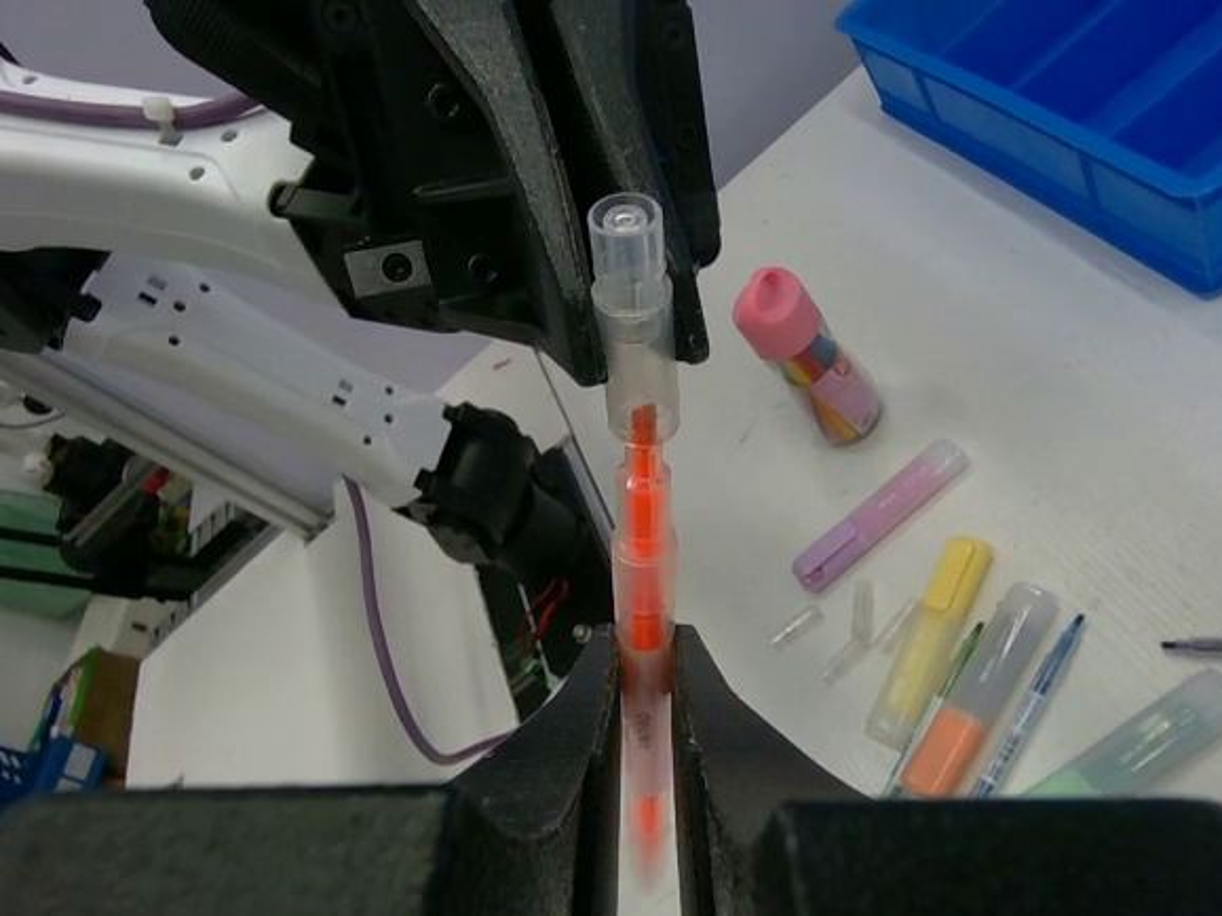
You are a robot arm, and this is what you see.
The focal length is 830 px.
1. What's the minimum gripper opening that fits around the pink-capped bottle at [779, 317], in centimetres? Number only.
3.5
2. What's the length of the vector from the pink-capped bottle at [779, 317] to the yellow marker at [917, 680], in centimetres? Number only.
20.1
